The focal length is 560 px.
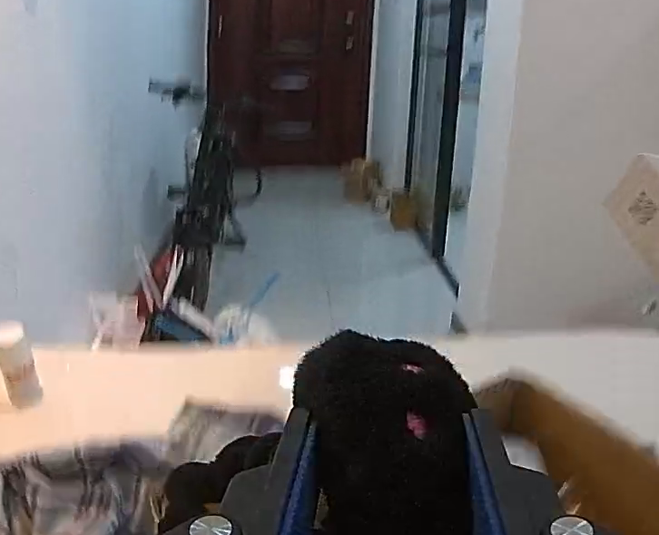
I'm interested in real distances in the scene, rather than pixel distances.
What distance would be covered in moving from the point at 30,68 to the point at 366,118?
315.8 centimetres

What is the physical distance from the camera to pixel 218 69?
3849 millimetres

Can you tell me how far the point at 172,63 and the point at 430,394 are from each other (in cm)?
298.6

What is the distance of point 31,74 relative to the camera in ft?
3.783

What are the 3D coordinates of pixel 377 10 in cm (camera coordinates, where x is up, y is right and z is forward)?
(186.7, 30.9, 374.0)

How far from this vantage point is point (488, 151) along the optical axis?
1.656 meters

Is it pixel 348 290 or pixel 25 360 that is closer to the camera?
pixel 25 360

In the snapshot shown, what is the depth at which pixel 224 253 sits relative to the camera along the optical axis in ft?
8.938

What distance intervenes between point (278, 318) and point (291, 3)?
2613 mm

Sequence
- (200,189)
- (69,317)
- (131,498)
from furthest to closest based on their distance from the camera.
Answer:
(200,189)
(69,317)
(131,498)

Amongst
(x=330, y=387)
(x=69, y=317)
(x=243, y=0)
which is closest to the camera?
(x=330, y=387)

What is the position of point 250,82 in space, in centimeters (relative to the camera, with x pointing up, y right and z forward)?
(134.4, -59.9, 390.9)

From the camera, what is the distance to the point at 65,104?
139.3 cm

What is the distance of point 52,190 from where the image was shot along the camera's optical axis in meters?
1.345

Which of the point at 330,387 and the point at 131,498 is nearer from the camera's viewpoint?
the point at 330,387

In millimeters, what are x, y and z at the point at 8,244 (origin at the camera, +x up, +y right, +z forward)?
(54, -722, 1102)

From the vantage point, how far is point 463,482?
10.2 centimetres

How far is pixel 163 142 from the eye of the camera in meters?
2.652

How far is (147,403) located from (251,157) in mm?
3832

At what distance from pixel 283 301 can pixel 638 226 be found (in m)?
2.154

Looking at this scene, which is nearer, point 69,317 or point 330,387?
point 330,387

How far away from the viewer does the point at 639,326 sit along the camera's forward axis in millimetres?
1631

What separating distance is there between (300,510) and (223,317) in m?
1.624
